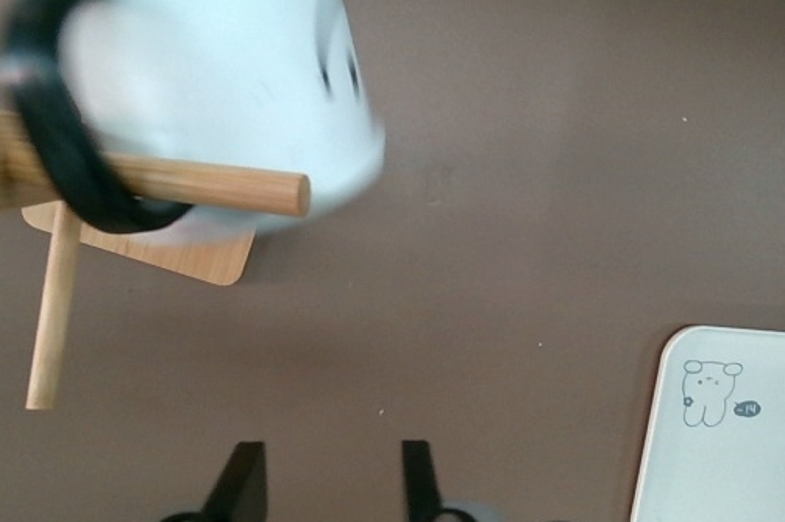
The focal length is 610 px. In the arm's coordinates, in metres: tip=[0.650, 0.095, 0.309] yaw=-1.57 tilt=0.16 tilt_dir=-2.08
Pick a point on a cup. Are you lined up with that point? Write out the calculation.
Cup: pixel (177, 25)
Spot straight below the gripper: (302, 261)
Gap right in the image ~ -0.036 m
Gap up in the image ~ 0.119 m
Image right, in the arm's axes = (cos(yaw), sin(yaw)) = (cos(-1.57), sin(-1.57)) = (0.001, -1.000)
Image up, in the arm's axes = (-sin(yaw), cos(yaw)) = (1.000, 0.001)
Move = gap right * image right + gap up * image up = -0.036 * (0.001, -1.000) + 0.119 * (1.000, 0.001) = (0.119, 0.036) m
Target = tip + move = (0.650, 0.095) + (0.119, 0.036) = (0.769, 0.131) m
Length of the move = sqrt(0.119**2 + 0.036**2) = 0.124 m
Lined up (within 0.02 m)? 0.124 >= 0.02, so no
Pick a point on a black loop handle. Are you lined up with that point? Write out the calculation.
Black loop handle: pixel (28, 69)
Spot straight below the gripper: (302, 261)
Gap right in the image ~ -0.060 m
Gap up in the image ~ 0.104 m
Image right, in the arm's axes = (cos(yaw), sin(yaw)) = (cos(-1.57), sin(-1.57)) = (0.001, -1.000)
Image up, in the arm's axes = (-sin(yaw), cos(yaw)) = (1.000, 0.001)
Move = gap right * image right + gap up * image up = -0.060 * (0.001, -1.000) + 0.104 * (1.000, 0.001) = (0.104, 0.060) m
Target = tip + move = (0.650, 0.095) + (0.104, 0.060) = (0.754, 0.155) m
Length of the move = sqrt(0.104**2 + 0.060**2) = 0.120 m
Lined up (within 0.02 m)? 0.120 >= 0.02, so no
